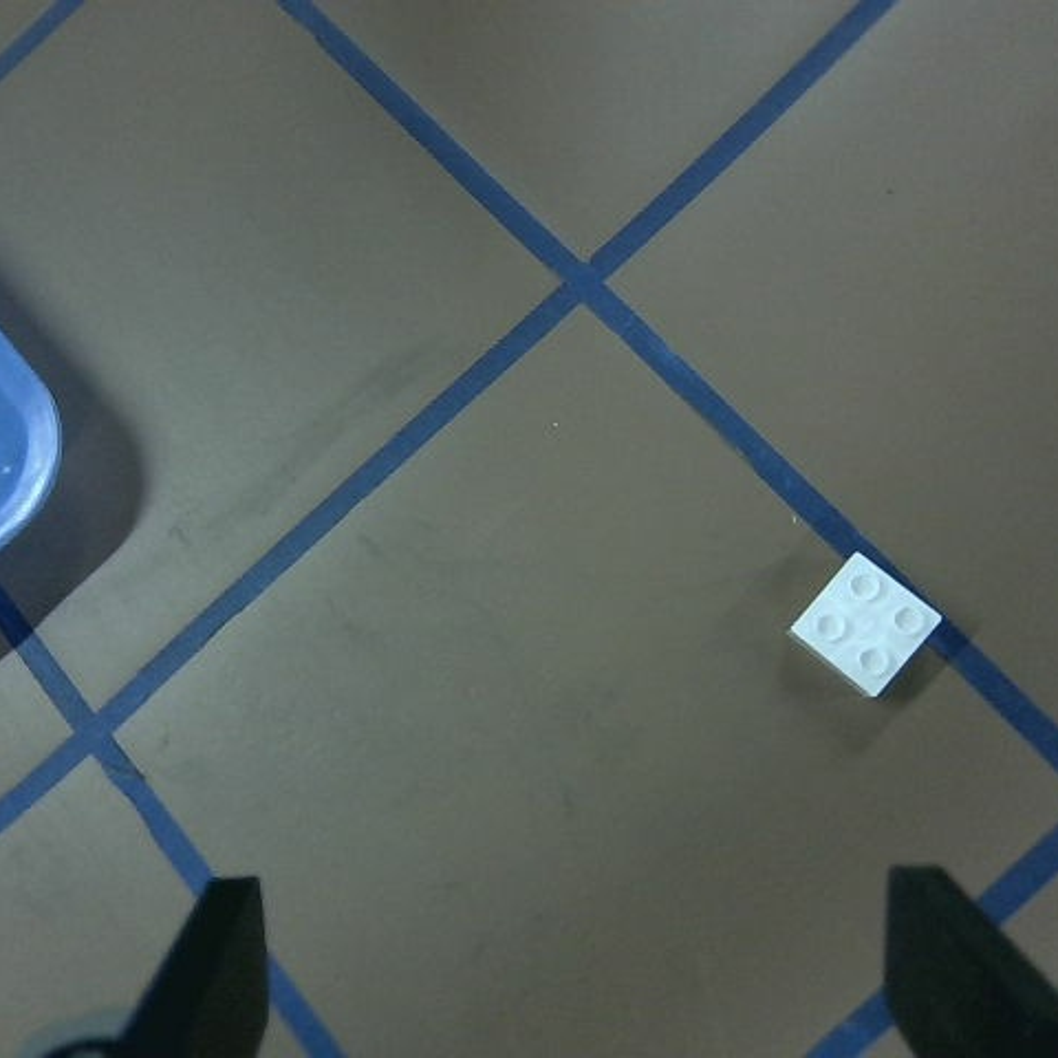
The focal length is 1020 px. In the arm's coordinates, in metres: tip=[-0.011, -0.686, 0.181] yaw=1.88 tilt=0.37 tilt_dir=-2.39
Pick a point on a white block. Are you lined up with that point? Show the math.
White block: pixel (865, 627)
Where the gripper would land: (624, 836)
Offset right in the picture: about 0.076 m
Offset up in the picture: about 0.061 m
Picture right, in the arm's axes = (cos(yaw), sin(yaw)) = (cos(1.88), sin(1.88)) = (-0.304, 0.953)
Picture up, in the arm's axes = (-sin(yaw), cos(yaw)) = (-0.953, -0.304)
Move = offset right * picture right + offset up * picture up = 0.076 * (-0.304, 0.953) + 0.061 * (-0.953, -0.304) = (-0.081, 0.054) m
Target = tip + move = (-0.011, -0.686) + (-0.081, 0.054) = (-0.092, -0.632) m
Length of the move = sqrt((-0.081)^2 + 0.054^2) = 0.097 m
Lined up (within 0.02 m)? 0.097 >= 0.02, so no
